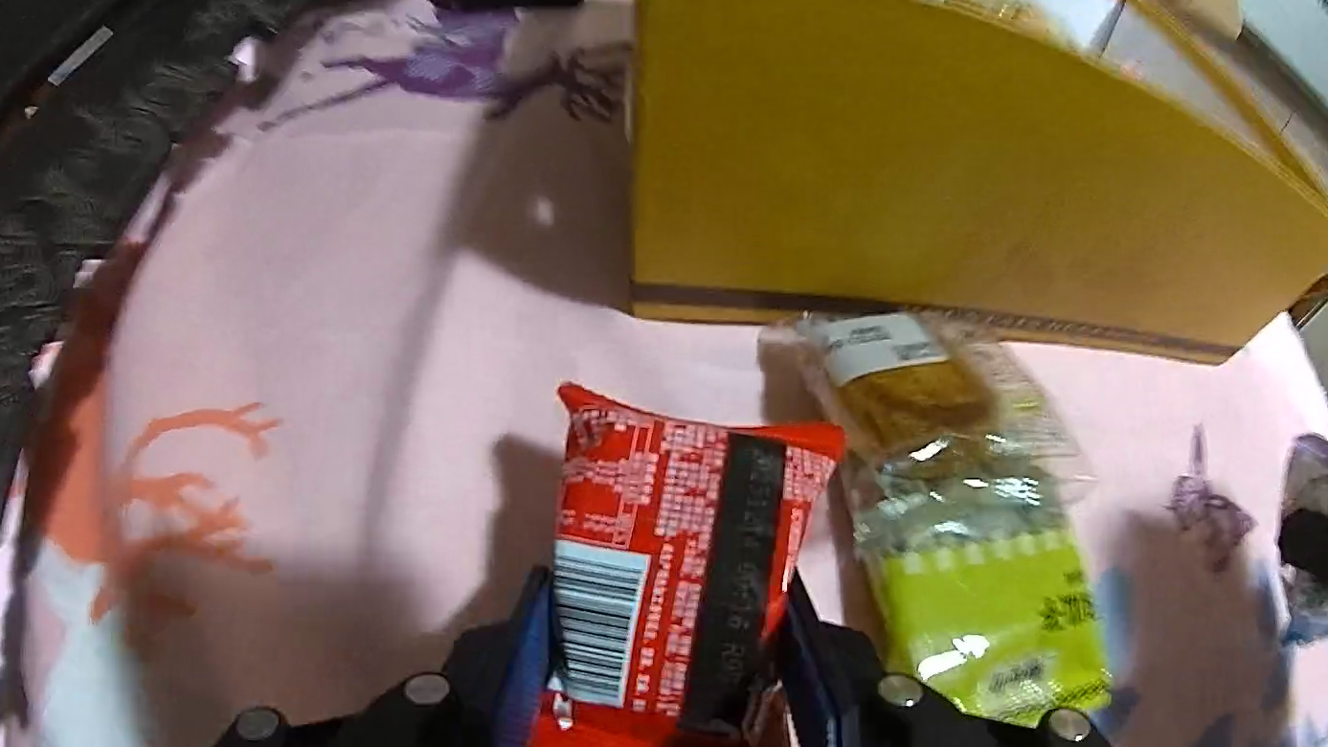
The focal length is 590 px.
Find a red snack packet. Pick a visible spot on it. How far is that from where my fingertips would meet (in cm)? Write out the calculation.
Where the fingertips would meet: pixel (658, 582), depth ≈ 13.1 cm
Red snack packet: pixel (685, 522), depth ≈ 11.0 cm
Forward = object depth - fingertip depth = 11.0 - 13.1 = -2.1 cm
Right of the fingertips ≈ 0.5 cm
Down from the fingertips ≈ -1.7 cm
Total distance = √(forward² + right² + down²) = √((-2.1)² + 0.5² + (-1.7)²) = 2.7 cm
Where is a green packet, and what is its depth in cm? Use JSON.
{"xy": [998, 625], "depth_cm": 13.3}
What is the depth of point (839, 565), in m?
0.157
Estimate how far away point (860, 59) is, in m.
0.105
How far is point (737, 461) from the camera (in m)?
0.113
